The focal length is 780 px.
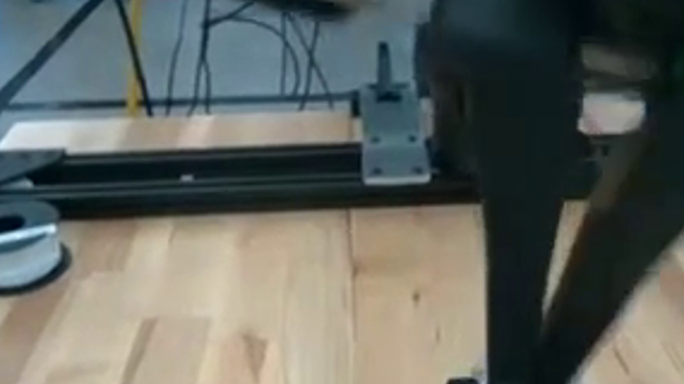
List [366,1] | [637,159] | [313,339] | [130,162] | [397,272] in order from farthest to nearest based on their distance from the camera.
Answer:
[130,162]
[397,272]
[313,339]
[366,1]
[637,159]

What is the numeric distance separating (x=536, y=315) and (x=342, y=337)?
329 mm

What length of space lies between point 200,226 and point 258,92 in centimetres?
220.6

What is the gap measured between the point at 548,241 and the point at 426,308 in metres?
0.35

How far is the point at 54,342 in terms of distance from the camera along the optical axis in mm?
479

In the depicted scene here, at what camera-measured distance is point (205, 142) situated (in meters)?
0.69

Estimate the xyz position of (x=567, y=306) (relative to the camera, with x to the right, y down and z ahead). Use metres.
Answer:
(0.042, 0.021, 0.140)

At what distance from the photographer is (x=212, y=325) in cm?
48.2

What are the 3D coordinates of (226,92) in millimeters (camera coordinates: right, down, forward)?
(-384, -330, 2770)

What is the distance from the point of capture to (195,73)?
294.7 centimetres

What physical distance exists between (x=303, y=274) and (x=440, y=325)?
0.10m

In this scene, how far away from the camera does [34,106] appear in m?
2.83

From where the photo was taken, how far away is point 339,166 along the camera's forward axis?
2.054 feet

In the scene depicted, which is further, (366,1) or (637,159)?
(366,1)

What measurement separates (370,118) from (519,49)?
1.810 feet

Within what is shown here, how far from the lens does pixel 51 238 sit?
54.0cm

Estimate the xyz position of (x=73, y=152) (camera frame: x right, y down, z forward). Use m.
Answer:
(-0.222, -0.031, 0.683)

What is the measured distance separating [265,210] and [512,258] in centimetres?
46.5

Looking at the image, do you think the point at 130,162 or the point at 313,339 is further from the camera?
the point at 130,162

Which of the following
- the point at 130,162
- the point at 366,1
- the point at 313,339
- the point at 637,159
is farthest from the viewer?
the point at 130,162

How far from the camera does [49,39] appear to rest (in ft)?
11.46

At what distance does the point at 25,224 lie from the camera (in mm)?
542

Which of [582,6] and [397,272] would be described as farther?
[397,272]
